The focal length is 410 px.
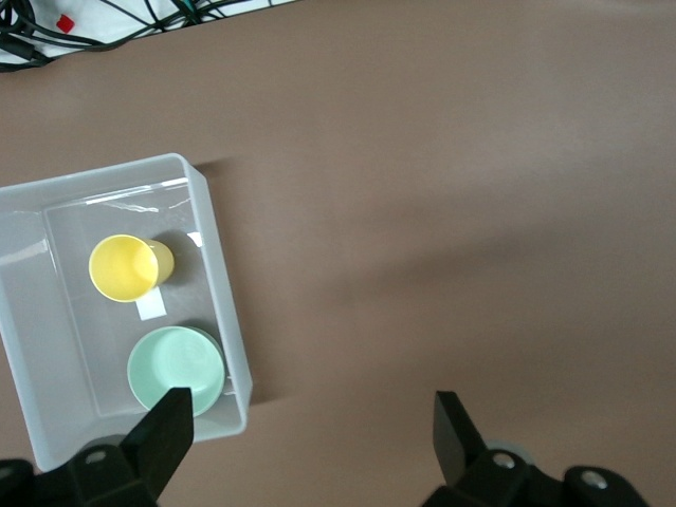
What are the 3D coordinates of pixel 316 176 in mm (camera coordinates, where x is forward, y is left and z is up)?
(543, 28, 101)

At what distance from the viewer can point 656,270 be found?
1.848ft

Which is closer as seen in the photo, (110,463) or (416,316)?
(110,463)

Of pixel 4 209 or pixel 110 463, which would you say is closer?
pixel 110 463

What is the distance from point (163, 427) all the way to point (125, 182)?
0.451 m

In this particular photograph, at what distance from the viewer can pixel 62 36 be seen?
0.516 meters

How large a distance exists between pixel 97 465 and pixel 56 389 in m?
0.510

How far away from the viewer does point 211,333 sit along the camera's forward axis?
1.821 ft

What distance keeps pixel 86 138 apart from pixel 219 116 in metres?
0.176

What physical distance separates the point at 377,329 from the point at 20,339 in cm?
42.8

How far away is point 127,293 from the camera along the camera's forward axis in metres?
0.486

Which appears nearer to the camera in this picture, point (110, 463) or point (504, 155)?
point (110, 463)

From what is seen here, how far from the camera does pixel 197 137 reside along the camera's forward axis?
0.536 meters

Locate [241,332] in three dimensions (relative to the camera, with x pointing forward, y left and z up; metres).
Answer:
(0.555, 0.131, -0.107)

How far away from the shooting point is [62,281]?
1.788 ft

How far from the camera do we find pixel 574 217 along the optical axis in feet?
1.822

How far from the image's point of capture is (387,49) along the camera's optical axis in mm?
535

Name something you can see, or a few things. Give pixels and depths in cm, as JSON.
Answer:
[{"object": "bowl", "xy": [177, 370], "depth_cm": 55.3}, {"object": "cup", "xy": [126, 267], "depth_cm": 50.8}]
